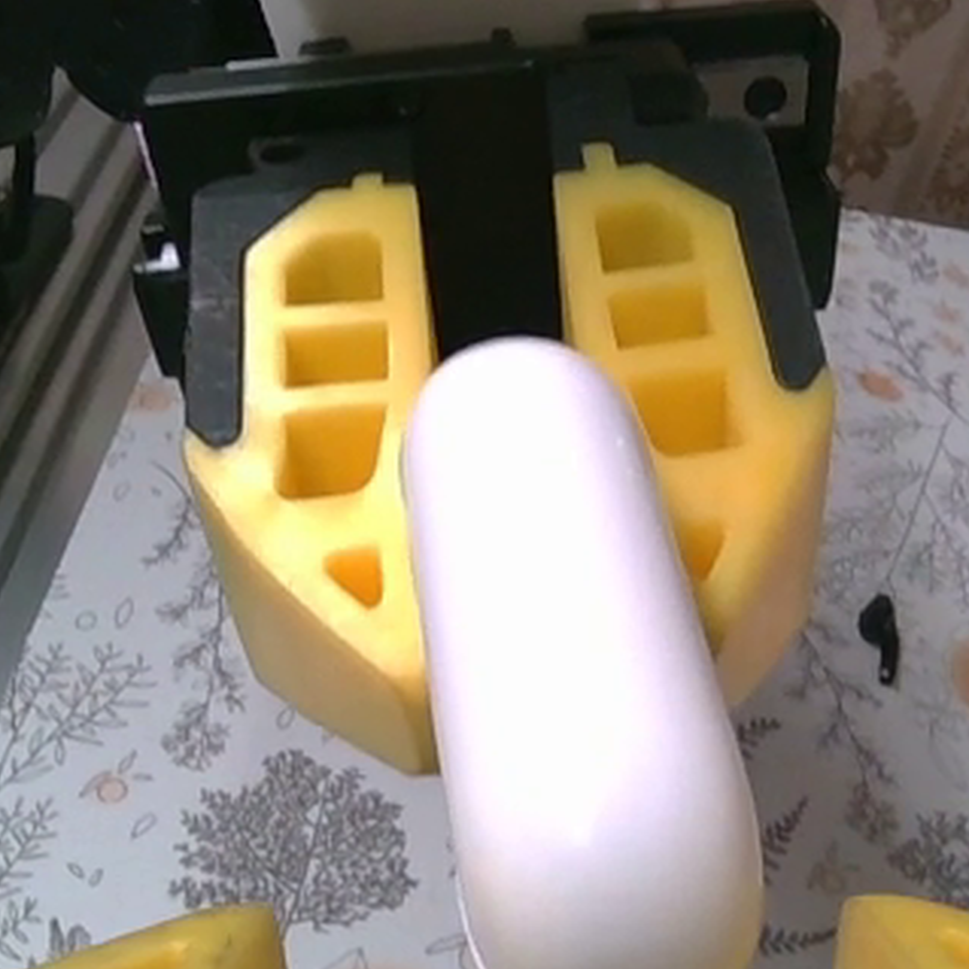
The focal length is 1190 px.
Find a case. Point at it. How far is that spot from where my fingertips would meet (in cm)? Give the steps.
Where the fingertips would meet: pixel (564, 958), depth ≈ 9.3 cm
Case: pixel (572, 688), depth ≈ 8.6 cm
Ahead = object depth − fingertip depth = 8.6 − 9.3 = -0.7 cm
Right of the fingertips ≈ 0.0 cm
Down from the fingertips ≈ -2.3 cm
Straight-line distance = √(ahead² + right² + down²) = √((-0.7)² + 0.0² + (-2.3)²) = 2.4 cm
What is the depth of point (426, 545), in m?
0.100
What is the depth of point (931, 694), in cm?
40.5
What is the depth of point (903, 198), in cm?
77.4
